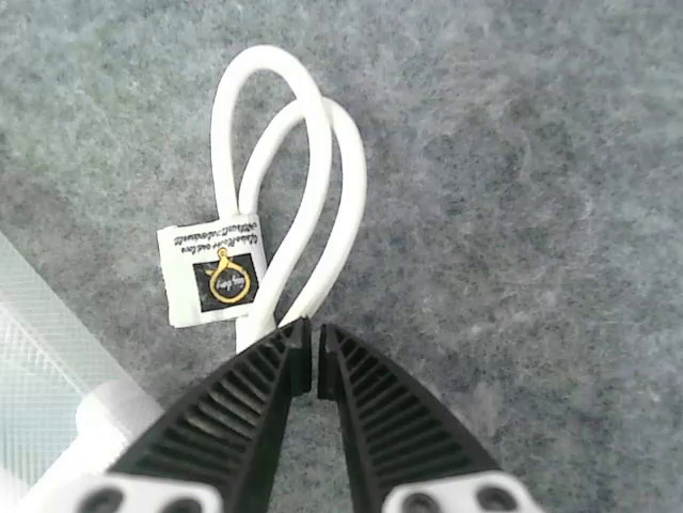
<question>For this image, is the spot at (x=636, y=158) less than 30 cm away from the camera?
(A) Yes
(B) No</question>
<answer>A</answer>
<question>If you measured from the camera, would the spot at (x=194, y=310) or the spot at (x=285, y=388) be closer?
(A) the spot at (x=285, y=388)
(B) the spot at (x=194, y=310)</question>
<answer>A</answer>
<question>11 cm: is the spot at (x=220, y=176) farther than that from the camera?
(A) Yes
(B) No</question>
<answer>A</answer>
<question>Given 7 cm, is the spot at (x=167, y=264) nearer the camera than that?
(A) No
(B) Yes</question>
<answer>A</answer>
